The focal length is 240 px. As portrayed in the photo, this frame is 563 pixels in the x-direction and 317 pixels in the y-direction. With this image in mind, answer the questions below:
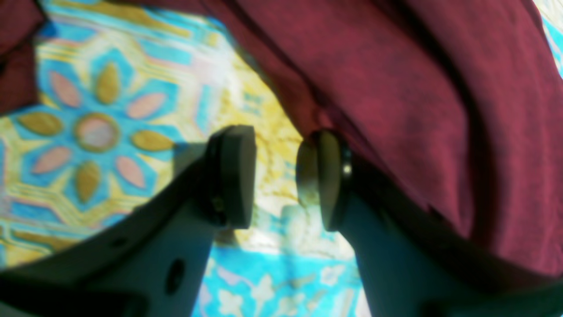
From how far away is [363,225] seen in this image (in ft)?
0.26

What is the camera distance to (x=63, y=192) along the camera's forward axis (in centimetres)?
10.5

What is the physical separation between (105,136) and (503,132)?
182 mm

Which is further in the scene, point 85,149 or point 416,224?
point 85,149

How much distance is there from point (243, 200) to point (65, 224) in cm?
8.5

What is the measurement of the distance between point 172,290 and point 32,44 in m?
0.11

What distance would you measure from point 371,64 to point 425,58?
0.083ft

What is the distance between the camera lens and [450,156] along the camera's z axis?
110mm

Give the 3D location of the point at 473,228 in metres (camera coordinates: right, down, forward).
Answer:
(0.094, 0.034, 0.118)

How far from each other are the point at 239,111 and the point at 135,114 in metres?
0.05

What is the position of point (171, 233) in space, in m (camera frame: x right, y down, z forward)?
(-0.030, 0.020, 0.064)

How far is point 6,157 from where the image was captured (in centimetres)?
10.0

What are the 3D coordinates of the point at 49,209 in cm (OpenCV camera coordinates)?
(-10.2, 2.2, 10.5)

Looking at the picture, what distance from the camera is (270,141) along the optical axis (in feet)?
0.39

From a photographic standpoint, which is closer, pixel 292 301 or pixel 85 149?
pixel 85 149

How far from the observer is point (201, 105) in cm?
11.2

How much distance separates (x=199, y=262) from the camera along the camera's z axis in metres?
0.09

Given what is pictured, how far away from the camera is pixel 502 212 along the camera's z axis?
111 mm

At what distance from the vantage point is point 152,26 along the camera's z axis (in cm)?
10.5

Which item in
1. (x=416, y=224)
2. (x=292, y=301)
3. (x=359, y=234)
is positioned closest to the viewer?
(x=416, y=224)

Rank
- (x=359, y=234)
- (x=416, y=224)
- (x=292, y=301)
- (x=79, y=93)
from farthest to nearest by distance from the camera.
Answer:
(x=292, y=301)
(x=79, y=93)
(x=359, y=234)
(x=416, y=224)

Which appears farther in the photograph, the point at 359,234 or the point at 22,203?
the point at 22,203

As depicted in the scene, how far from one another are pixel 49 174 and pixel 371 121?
0.466 feet
